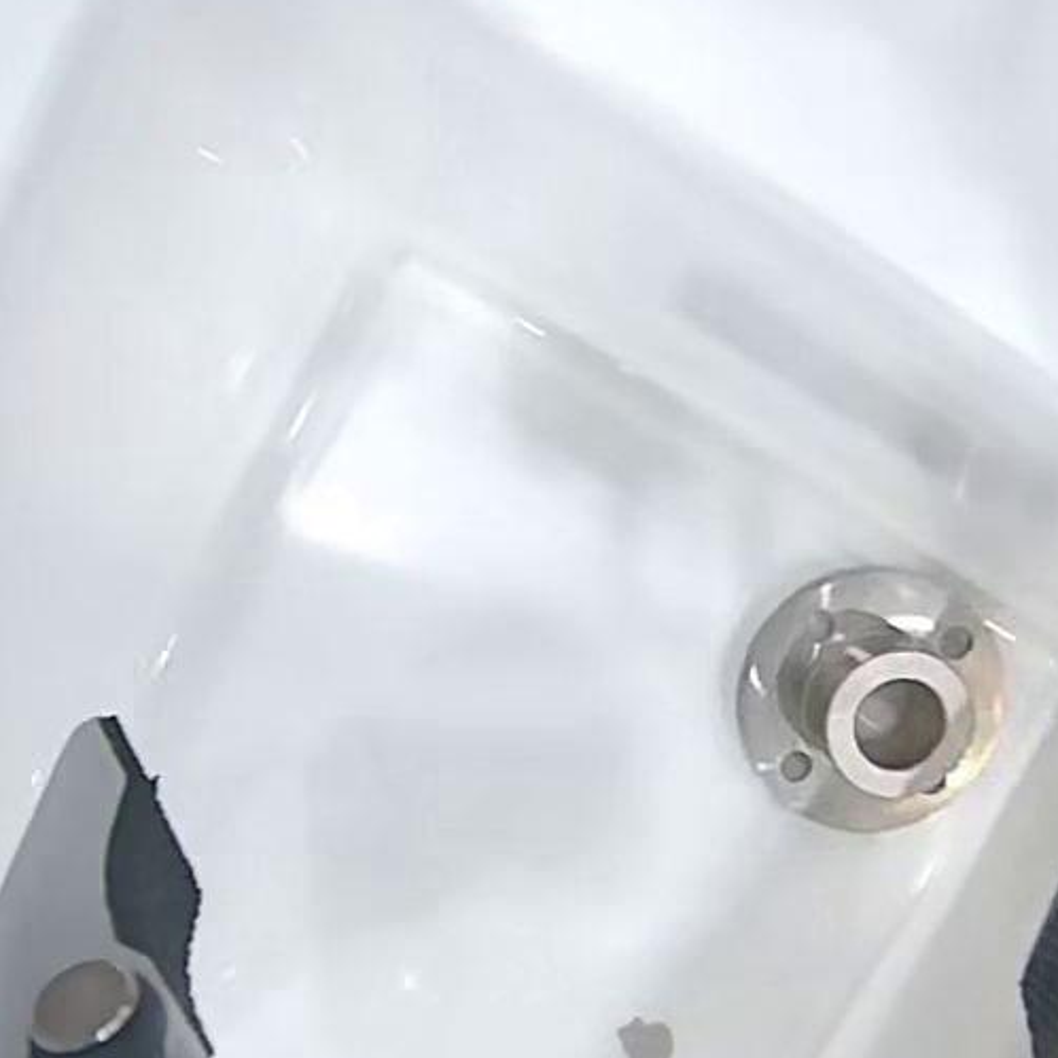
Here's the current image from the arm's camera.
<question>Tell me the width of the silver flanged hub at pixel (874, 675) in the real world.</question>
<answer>~6.1 cm</answer>
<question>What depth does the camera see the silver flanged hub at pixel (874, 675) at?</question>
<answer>~22.4 cm</answer>
